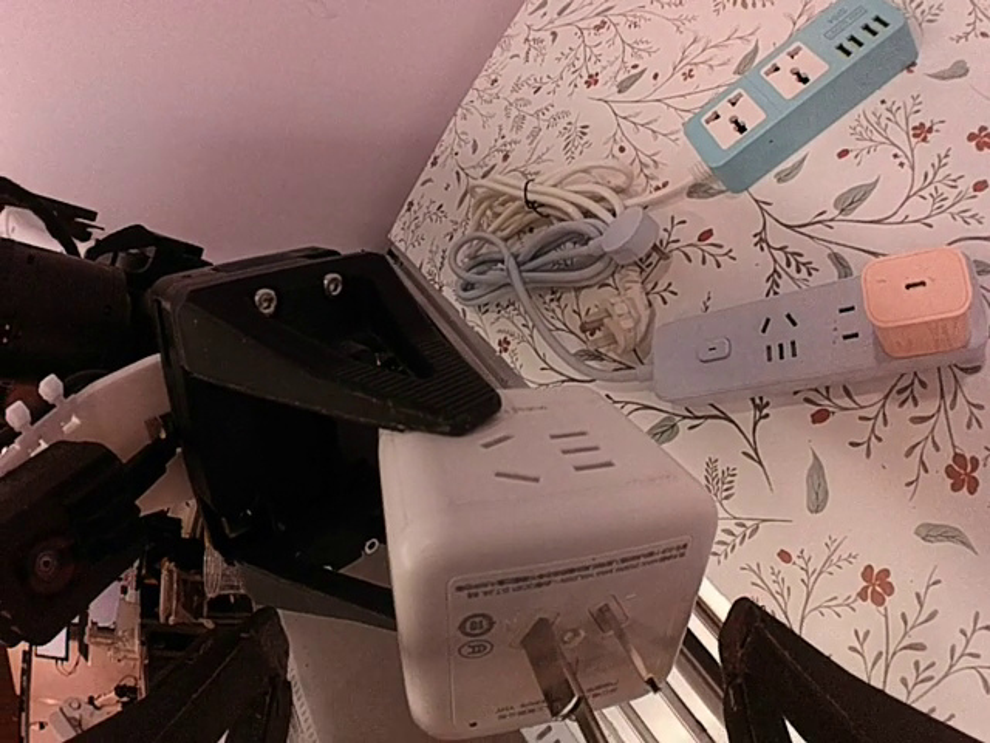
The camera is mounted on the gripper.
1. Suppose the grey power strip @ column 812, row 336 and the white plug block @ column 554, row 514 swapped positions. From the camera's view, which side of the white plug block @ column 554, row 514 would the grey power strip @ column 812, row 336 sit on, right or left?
Left
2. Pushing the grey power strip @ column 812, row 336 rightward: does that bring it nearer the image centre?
No
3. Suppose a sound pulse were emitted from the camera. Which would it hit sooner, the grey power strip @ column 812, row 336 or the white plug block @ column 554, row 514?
The white plug block
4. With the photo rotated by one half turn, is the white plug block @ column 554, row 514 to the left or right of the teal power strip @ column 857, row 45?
Right
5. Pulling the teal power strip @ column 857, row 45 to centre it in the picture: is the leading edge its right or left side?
Left
